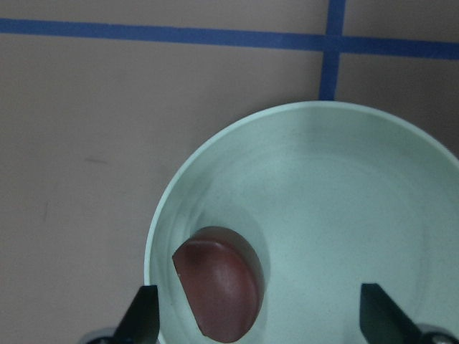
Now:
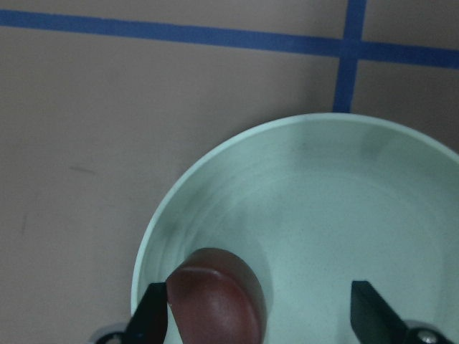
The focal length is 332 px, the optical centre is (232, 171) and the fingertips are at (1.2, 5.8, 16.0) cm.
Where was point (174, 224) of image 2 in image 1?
[180, 206]
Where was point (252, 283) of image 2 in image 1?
[251, 255]
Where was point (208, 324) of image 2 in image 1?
[212, 288]
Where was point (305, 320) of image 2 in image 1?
[300, 289]
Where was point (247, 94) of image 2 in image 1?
[242, 87]
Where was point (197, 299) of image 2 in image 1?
[202, 268]
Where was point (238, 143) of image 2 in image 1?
[235, 130]
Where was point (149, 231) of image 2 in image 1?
[158, 211]
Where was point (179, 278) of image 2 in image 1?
[186, 250]
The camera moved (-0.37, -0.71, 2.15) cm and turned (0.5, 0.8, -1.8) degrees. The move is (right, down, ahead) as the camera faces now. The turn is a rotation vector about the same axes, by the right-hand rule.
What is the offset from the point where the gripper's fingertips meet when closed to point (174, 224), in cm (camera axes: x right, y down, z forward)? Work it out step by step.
Same point in image 1: (180, 206)
Lens distortion: small
With the camera's turn undone = (180, 206) rotated by (-0.5, -0.8, 1.8) degrees = (174, 207)
Disparity in y = 207 − 224 = -17 px
Pixels from centre = 207 − 171 = 36 px
Depth = (focal length × move down − pixels from centre × move ahead) ÷ disparity = (332 × (-0.71) − 36 × 2.15) ÷ (-17) = (-235.72 − 77.4) ÷ (-17) = -313.12 ÷ (-17) = 18.4 cm
Right of the camera = (x − centre x) × depth ÷ focal length = (174 − 232) × 18.4 ÷ 332 = -3.2 cm
Down from the camera = (y − centre y) × depth ÷ focal length = (224 − 171) × 18.4 ÷ 332 = 2.9 cm
From the fingertips = (right, down, depth) − fingertips = (-3.2, 2.9, 18.4) − (1.2, 5.8, 16.0) = (-4.4, -2.9, 2.4) cm
Between the fingers? no
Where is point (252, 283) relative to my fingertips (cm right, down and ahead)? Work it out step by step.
Same point in image 1: (251, 255)
Lens distortion: small
With the camera's turn undone = (251, 255) rotated by (-0.5, -0.8, 1.8) degrees = (244, 259)
Disparity in y = 259 − 283 = -24 px
Pixels from centre = 259 − 171 = 88 px
Depth = (focal length × move down − pixels from centre × move ahead) ÷ disparity = (332 × (-0.71) − 88 × 2.15) ÷ (-24) = (-235.72 − 189.2) ÷ (-24) = -424.92 ÷ (-24) = 17.7 cm
Right of the camera = (x − centre x) × depth ÷ focal length = (252 − 232) × 17.7 ÷ 332 = 1.1 cm
Down from the camera = (y − centre y) × depth ÷ focal length = (283 − 171) × 17.7 ÷ 332 = 6.0 cm
From the fingertips = (right, down, depth) − fingertips = (1.1, 6.0, 17.7) − (1.2, 5.8, 16.0) = (-0.1, 0.2, 1.7) cm
Between the fingers? no
